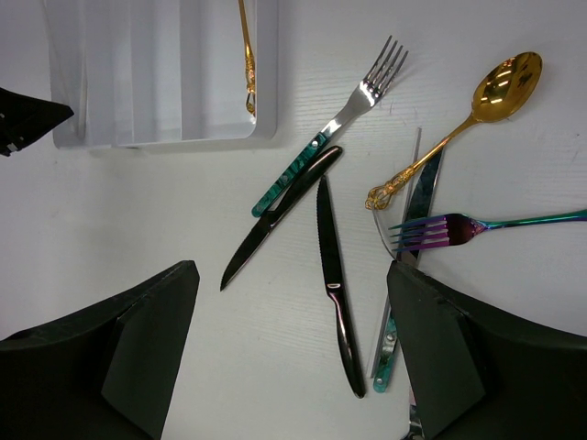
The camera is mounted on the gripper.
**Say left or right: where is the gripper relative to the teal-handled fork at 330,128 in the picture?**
Left.

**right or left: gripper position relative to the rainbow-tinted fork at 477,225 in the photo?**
Left.

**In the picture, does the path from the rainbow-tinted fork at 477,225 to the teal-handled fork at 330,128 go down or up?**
Up.

